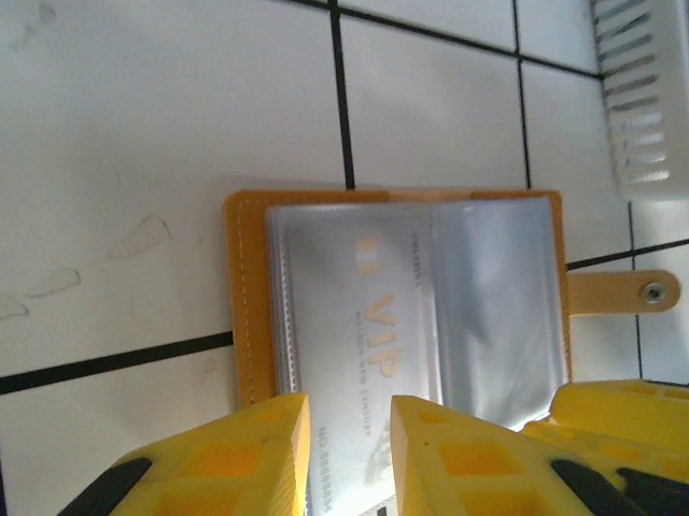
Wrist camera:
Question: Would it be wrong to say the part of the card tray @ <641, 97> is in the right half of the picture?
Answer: no

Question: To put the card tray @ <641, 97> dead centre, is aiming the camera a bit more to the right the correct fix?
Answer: yes

